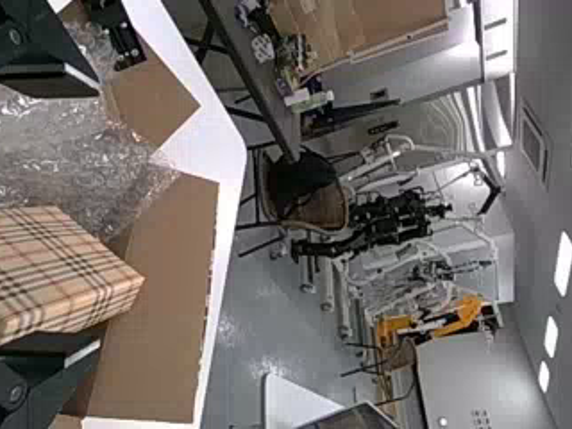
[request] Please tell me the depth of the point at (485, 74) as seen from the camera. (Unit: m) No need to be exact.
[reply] about 4.2 m
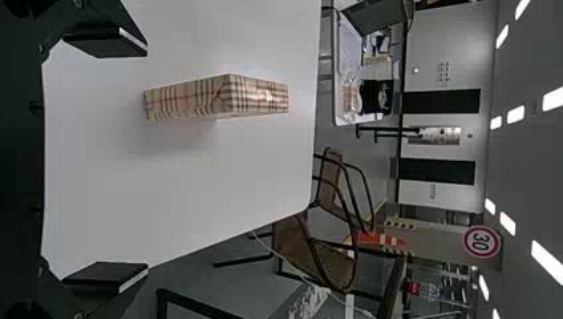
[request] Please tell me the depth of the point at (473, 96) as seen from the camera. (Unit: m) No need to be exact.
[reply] about 8.6 m
